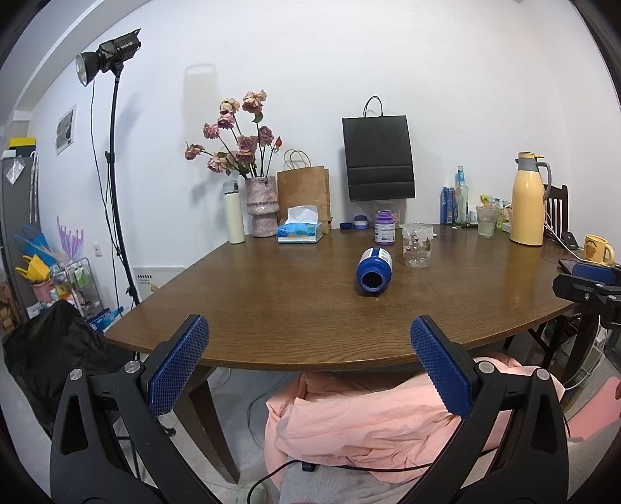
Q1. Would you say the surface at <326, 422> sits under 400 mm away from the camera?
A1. yes

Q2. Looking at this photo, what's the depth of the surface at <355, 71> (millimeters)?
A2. 825 mm

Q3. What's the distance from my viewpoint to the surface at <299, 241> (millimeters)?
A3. 789 mm

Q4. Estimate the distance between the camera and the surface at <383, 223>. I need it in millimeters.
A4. 681 mm

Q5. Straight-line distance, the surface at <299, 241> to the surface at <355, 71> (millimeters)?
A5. 783 mm

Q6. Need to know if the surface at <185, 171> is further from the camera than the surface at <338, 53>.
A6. yes

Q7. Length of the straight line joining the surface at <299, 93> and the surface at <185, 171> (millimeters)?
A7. 639 mm

